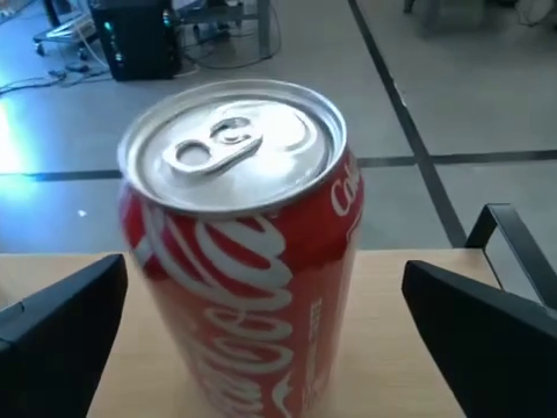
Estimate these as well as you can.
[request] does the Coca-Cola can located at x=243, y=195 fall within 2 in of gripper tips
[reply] yes
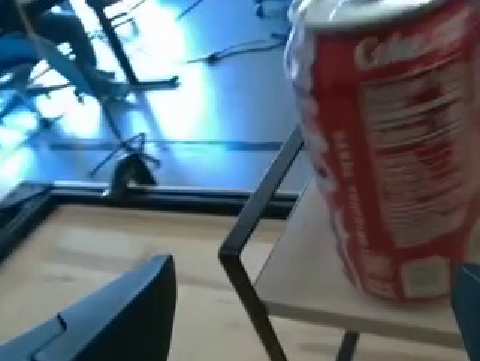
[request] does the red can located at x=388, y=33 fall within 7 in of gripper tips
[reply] yes
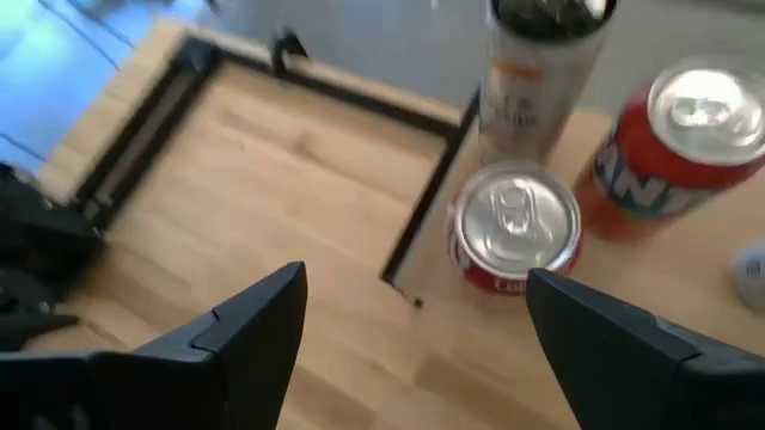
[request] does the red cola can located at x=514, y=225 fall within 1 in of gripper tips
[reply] no
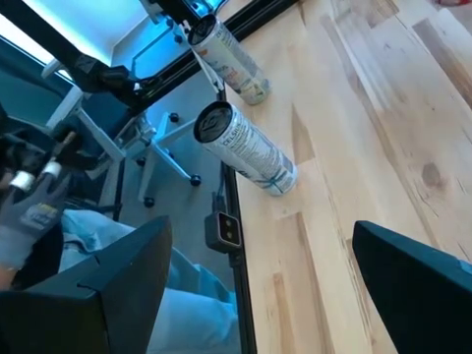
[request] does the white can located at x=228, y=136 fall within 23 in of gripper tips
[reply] yes
